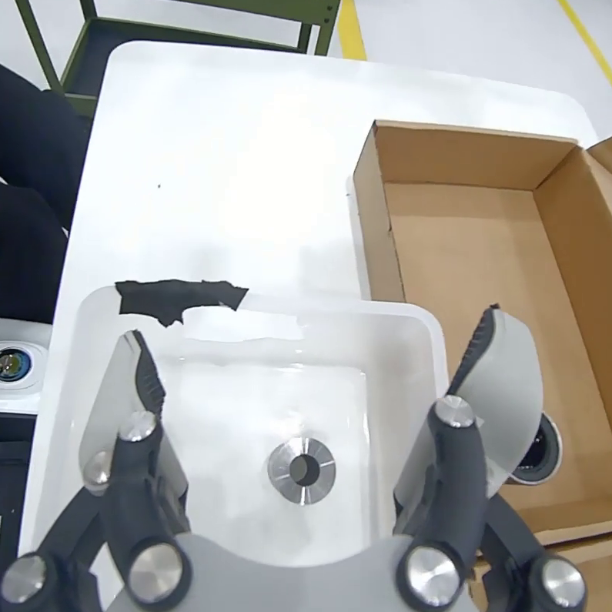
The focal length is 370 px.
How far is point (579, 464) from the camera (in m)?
0.29
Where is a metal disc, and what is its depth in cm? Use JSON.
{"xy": [301, 464], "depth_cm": 21.8}
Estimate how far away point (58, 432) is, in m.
0.16
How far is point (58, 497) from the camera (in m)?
0.16
